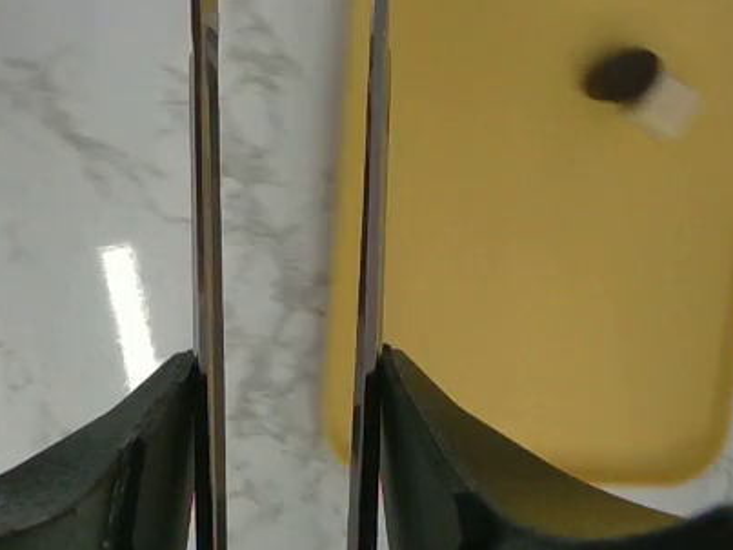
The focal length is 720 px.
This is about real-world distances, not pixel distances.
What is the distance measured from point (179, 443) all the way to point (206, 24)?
0.27 metres

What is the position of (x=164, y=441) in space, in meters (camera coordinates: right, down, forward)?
(-0.029, 0.024, 0.101)

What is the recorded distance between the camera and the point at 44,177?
33.4 cm

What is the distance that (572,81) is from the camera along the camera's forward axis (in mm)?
367

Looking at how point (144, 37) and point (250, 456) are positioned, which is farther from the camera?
point (250, 456)

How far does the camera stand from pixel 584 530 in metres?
0.06

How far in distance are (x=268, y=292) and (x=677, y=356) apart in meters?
0.22

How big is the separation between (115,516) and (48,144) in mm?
300

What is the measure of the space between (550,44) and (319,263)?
0.16 metres

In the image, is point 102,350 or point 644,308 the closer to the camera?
point 102,350

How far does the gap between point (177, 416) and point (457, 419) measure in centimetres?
4.4

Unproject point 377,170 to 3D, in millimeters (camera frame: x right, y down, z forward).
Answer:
(5, -52, 354)

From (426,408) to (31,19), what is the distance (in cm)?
30.5

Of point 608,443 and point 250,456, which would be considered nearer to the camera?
point 250,456

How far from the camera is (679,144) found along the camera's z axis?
382mm

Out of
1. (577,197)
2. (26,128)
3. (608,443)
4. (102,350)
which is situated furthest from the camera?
(608,443)

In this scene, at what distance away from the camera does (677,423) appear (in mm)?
407

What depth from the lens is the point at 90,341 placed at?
1.146 feet

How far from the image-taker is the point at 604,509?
7.5cm

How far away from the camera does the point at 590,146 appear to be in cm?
37.4

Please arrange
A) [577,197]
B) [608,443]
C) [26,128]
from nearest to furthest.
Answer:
1. [26,128]
2. [577,197]
3. [608,443]

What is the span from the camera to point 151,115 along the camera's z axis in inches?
13.33

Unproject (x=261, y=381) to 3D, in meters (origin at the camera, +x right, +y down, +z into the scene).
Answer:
(-0.055, 0.055, 0.367)
